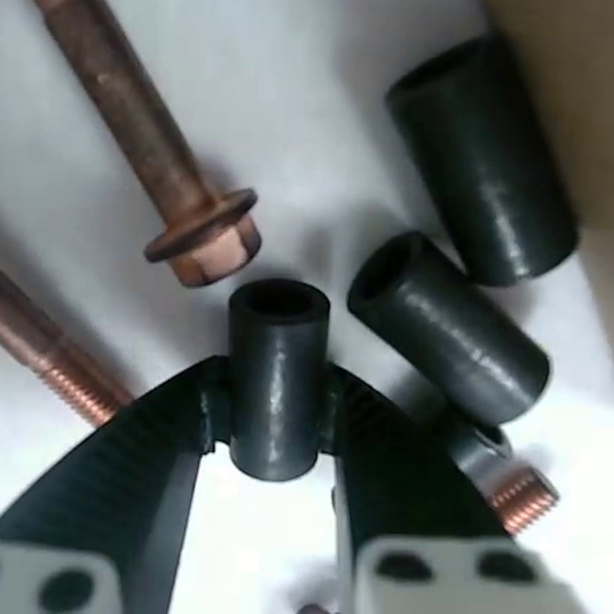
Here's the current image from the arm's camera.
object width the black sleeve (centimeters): 1.7
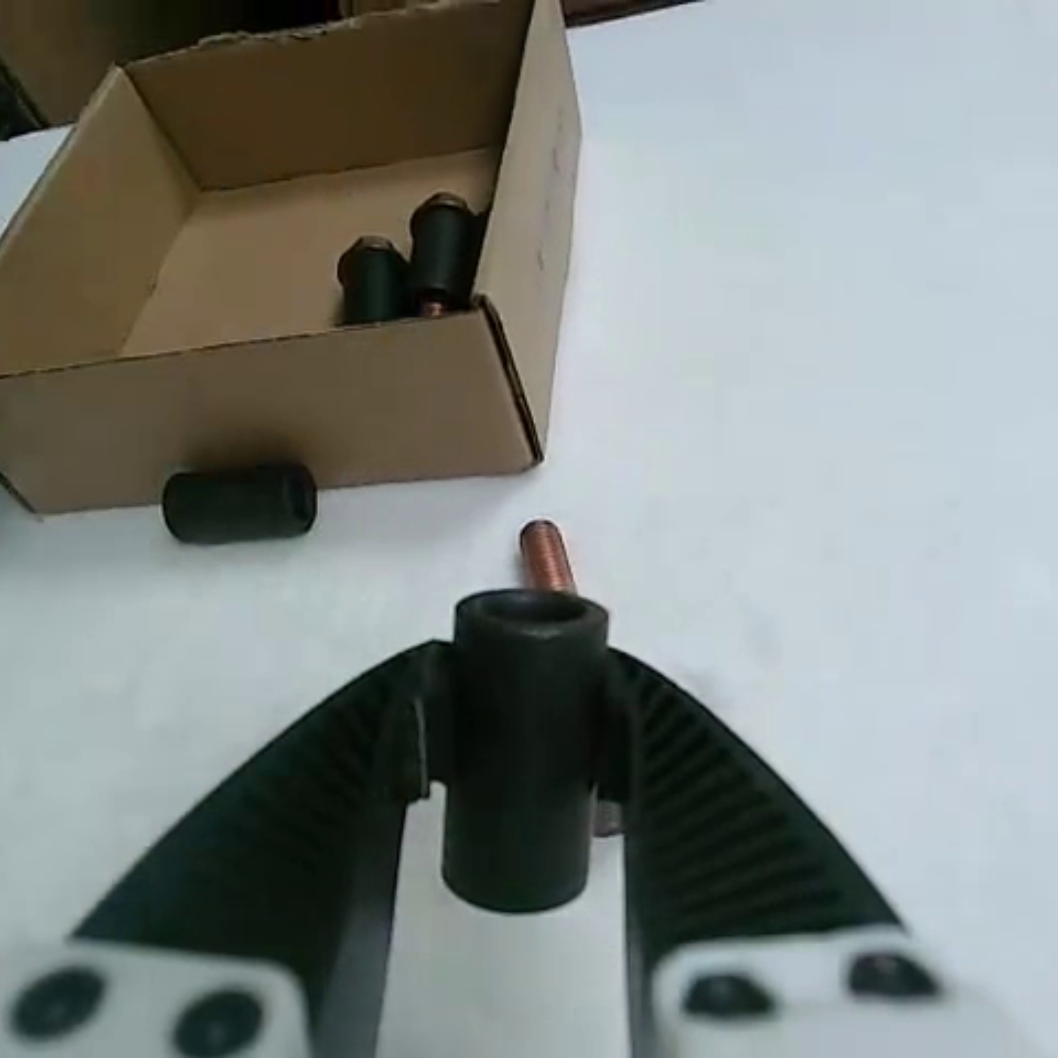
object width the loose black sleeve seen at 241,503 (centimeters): 2.0
